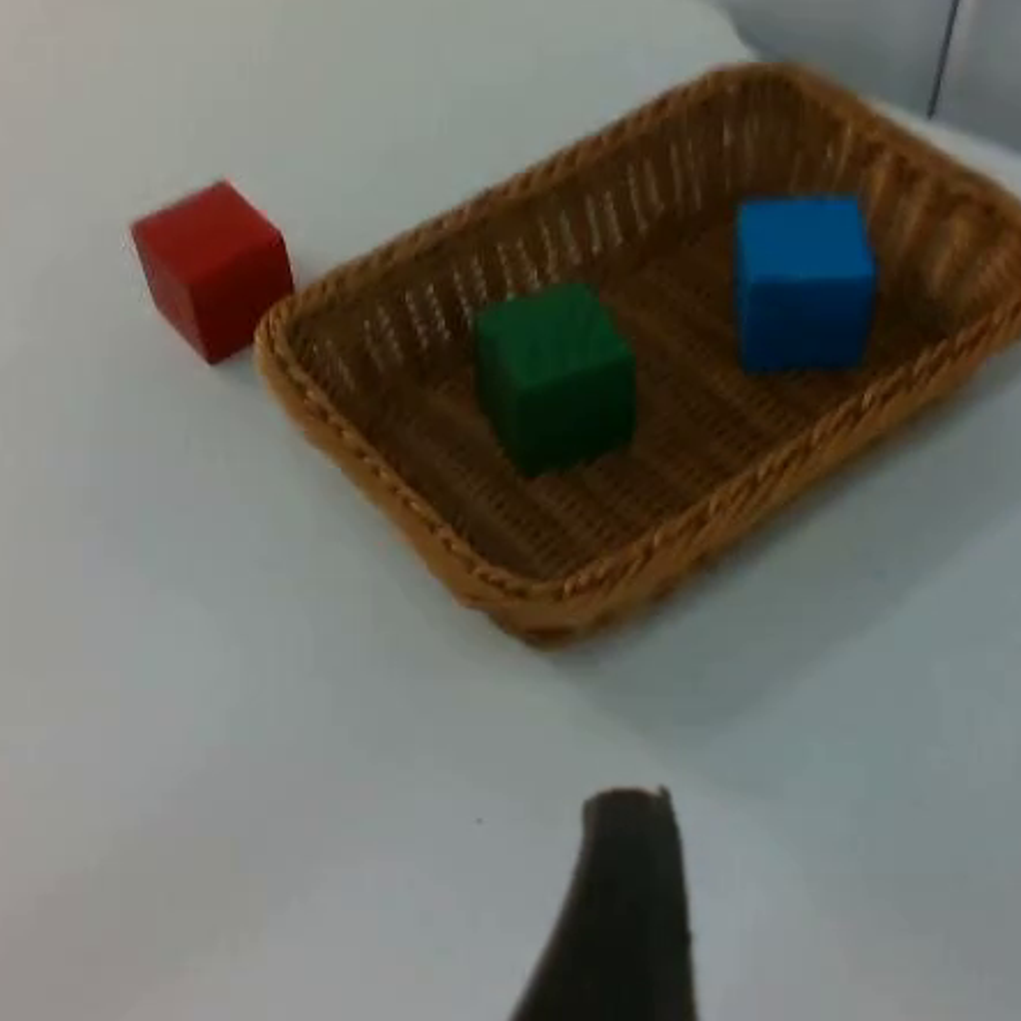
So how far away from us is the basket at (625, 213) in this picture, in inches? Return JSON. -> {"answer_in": 25}
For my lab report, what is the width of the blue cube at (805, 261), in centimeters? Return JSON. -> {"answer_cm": 5}
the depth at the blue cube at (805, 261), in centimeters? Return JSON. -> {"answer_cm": 56}
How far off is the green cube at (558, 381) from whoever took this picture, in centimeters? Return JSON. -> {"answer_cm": 52}
